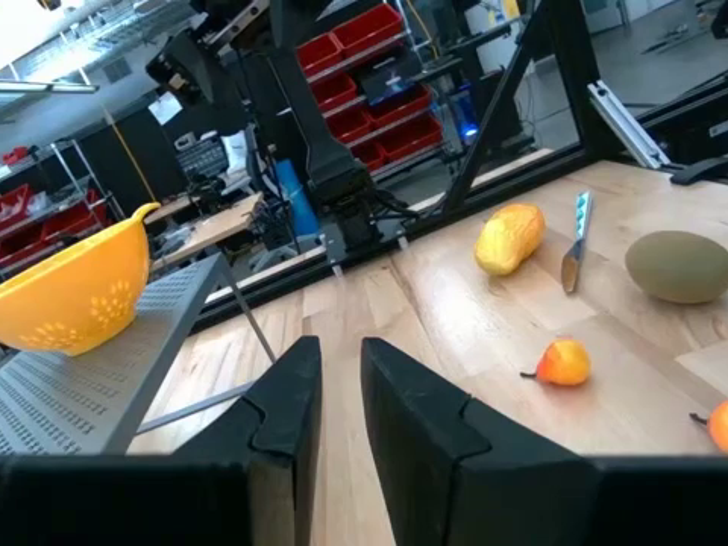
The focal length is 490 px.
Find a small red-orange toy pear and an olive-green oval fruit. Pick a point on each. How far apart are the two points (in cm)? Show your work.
Small red-orange toy pear: pixel (564, 361), depth ~ 33.3 cm
Olive-green oval fruit: pixel (680, 264), depth ~ 34.8 cm
Difference in the image plane ~ 11.3 cm
Depth difference = 34.8 - 33.3 = 1.5 cm
Distance = sqrt(difference in the image plane**2 + depth difference**2) = sqrt(11.3**2 + 1.5**2) = 11.4 cm
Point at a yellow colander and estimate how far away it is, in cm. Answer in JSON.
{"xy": [59, 308], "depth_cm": 34.1}
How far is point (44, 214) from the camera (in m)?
4.839
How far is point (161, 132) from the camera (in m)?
4.764
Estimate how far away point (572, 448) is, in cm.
29.7
